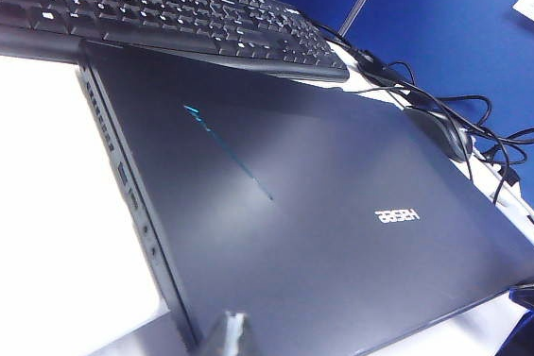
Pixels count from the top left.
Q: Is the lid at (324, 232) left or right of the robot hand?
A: Pretty sure it's right.
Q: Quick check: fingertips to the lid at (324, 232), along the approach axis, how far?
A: 0.139 m along the approach axis.
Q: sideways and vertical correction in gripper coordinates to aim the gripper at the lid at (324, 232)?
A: Move the gripper 0.038 m right and 0.092 m down.
